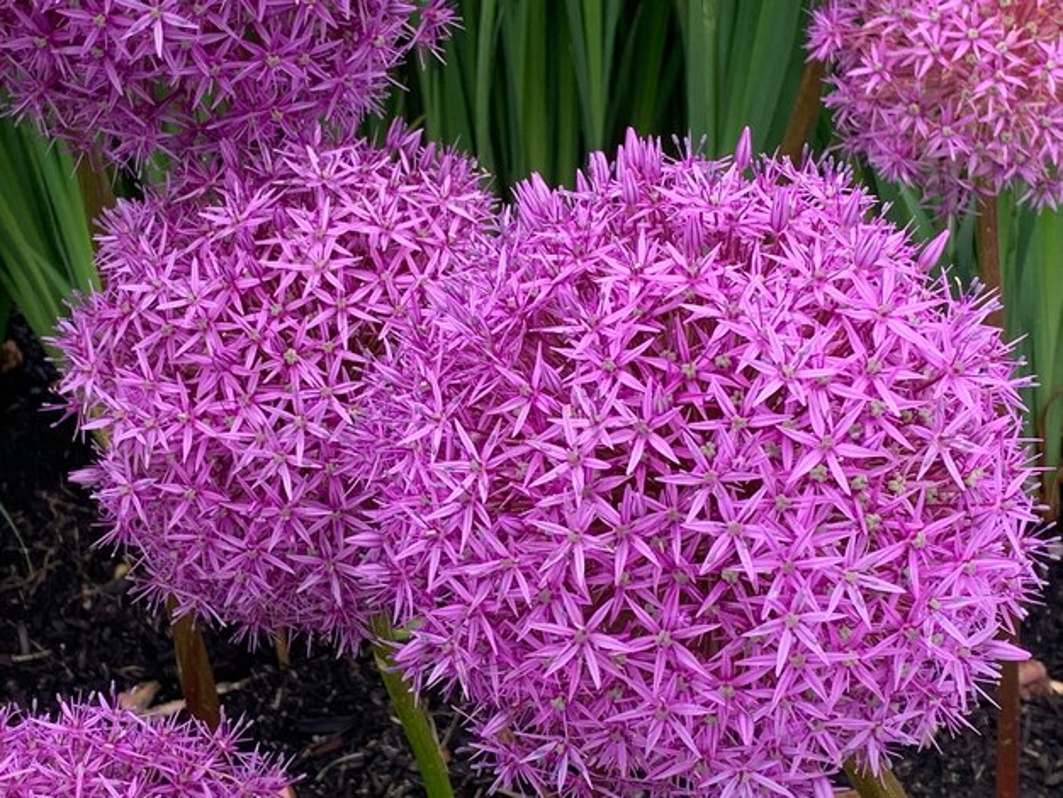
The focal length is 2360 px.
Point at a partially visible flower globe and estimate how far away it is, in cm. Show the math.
Pixel: (260, 374)
Endpoints: (179, 608), (337, 150)
Span in the image = sqrt((337 - 179)**2 + (608 - 150)**2) = 484 px
Actual span ~ 13.5 cm
Distance from the camera = focal length * actual span / span in the image = 2360 * 13.5 / 484 = 65.8 cm
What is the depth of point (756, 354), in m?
0.564
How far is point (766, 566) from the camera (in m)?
0.555
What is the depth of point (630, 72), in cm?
97.1
